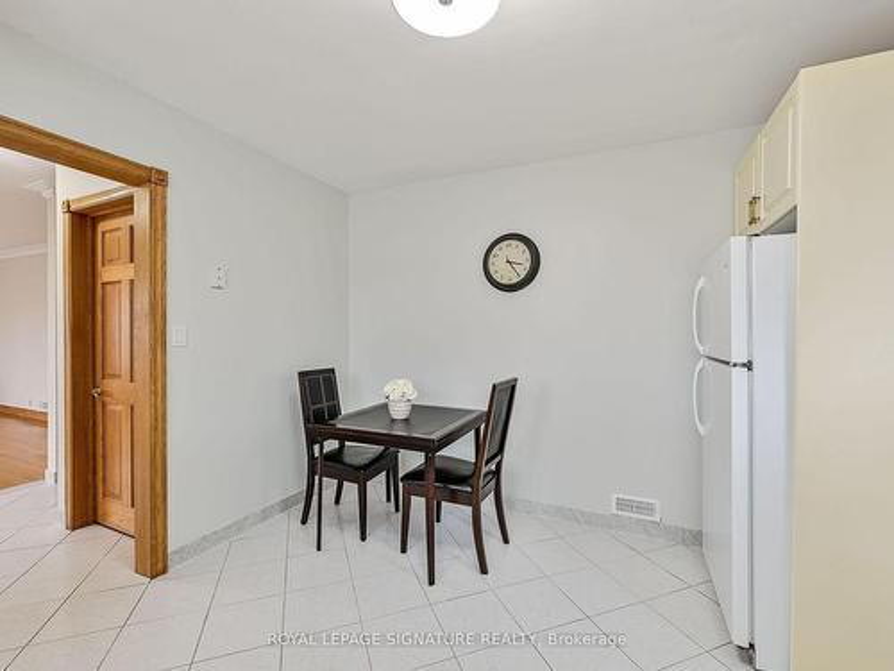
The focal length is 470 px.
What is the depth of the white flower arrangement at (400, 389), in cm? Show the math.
Endpoints: (383, 389), (417, 390)
True size ≈ 21.2 cm
Apparent size = √((417 - 383)² + (390 - 389)²) = 34 px
Distance = focal length · true size / apparent size = 470 · 21.2 / 34 = 293.1 cm
